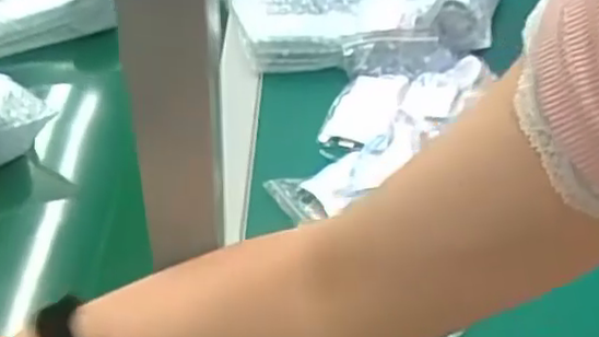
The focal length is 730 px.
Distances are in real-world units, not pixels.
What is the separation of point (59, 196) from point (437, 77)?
1.165 feet

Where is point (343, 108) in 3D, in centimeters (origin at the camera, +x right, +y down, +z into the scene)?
(3.8, -5.3, 66.2)

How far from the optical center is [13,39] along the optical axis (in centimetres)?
68.3

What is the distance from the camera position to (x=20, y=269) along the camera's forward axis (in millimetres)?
669

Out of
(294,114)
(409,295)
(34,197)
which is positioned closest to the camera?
(409,295)

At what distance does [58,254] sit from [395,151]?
28.3cm

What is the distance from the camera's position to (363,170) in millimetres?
579

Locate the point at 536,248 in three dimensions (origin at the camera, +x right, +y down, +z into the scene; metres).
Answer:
(0.080, 0.027, 0.278)

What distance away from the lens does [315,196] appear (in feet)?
1.97

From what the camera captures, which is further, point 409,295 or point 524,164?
point 409,295

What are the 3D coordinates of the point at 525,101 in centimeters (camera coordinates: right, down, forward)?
(7.1, -2.3, 25.2)

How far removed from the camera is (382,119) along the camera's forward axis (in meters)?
0.65

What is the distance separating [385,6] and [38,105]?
33.4cm

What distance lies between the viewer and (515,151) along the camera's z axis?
0.28 meters

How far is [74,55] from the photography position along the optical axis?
745 mm

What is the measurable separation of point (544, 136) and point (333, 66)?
0.46 meters

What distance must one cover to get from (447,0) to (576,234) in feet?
1.54

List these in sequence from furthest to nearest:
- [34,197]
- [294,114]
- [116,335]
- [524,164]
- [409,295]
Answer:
[294,114], [34,197], [116,335], [409,295], [524,164]

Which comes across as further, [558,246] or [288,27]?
[288,27]

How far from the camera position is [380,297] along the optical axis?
0.32 m

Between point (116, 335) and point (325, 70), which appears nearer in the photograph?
point (116, 335)

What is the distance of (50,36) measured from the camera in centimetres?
70.1
